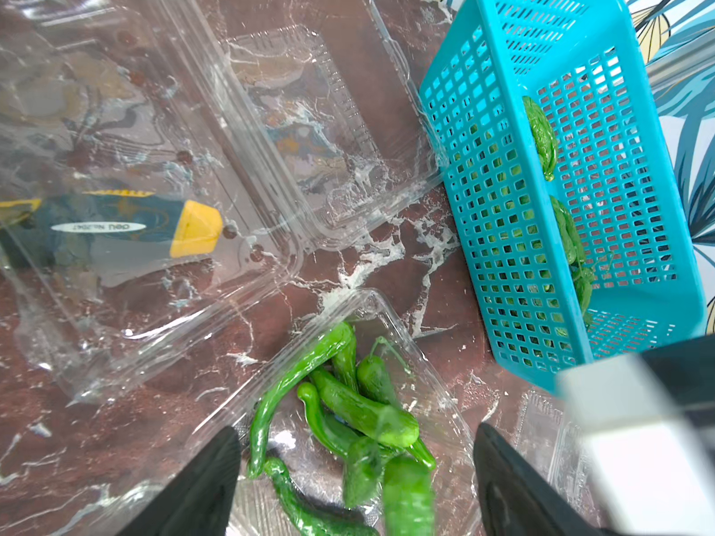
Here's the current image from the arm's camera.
does the spot at pixel (444, 56) sit closer to the lens than the spot at pixel (700, 118) does
=> yes
Distance, the spot at pixel (27, 258) to the spot at pixel (700, 118) in mm?
=> around 826 mm
Need depth of the spot at pixel (542, 512) from the camera. (in mm)
=> around 62 mm
Determine whether the spot at pixel (711, 446) is located at a distance greater than 40 mm from the camera.
=> yes
Let me check the distance from the spot at pixel (267, 128) to the spot at pixel (444, 56). (in mm)
=> around 161 mm
The spot at pixel (27, 258) closer than the spot at pixel (267, 128)?
=> yes
